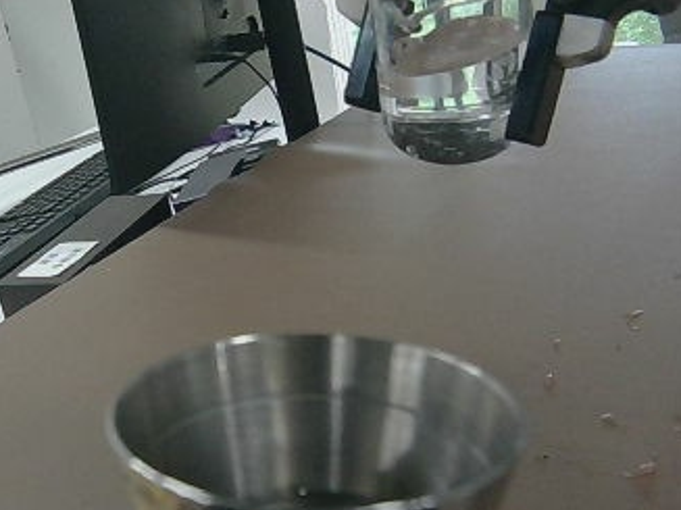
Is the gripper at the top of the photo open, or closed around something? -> It is closed around a clear container.
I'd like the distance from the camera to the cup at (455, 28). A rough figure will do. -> The depth is 262 mm.
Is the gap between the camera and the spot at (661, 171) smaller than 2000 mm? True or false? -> true
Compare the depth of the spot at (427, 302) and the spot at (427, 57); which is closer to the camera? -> The spot at (427, 57), by the look of it.
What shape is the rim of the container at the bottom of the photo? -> The rim is round.
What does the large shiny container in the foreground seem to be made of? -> It seems to be made of metal.
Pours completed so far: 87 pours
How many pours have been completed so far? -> 87 pours have been completed so far.
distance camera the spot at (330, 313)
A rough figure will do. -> Estimated at 669 mm.
